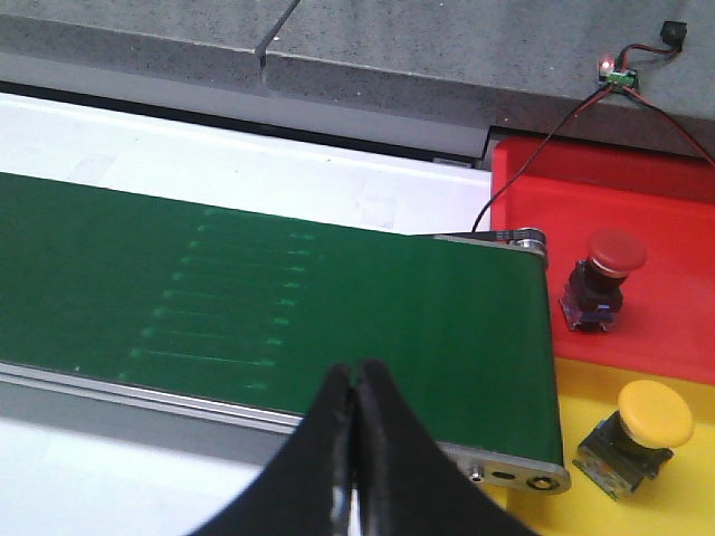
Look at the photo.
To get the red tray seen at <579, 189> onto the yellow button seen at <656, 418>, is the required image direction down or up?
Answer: down
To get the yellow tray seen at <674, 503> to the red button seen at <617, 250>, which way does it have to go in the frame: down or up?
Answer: up
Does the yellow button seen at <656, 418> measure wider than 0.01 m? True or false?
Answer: true
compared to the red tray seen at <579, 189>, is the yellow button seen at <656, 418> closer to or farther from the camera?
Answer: closer
